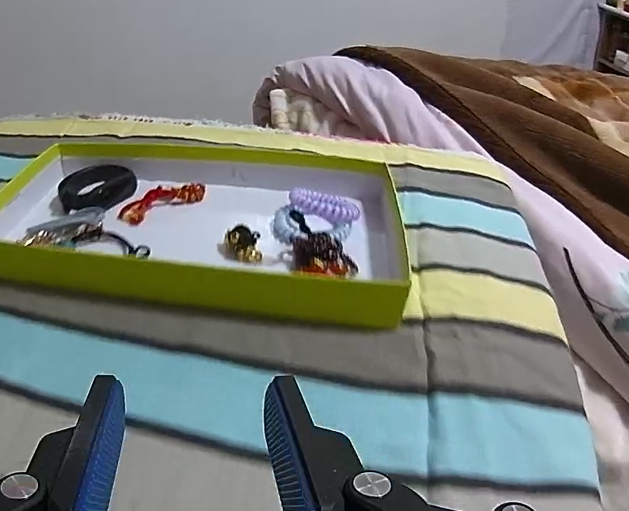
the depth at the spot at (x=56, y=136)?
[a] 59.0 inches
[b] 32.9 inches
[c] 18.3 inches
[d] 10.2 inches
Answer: c
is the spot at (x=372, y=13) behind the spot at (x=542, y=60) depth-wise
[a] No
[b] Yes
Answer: a
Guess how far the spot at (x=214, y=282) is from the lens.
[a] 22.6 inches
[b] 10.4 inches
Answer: b
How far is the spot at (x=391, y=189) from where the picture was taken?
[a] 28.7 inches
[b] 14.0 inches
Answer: b
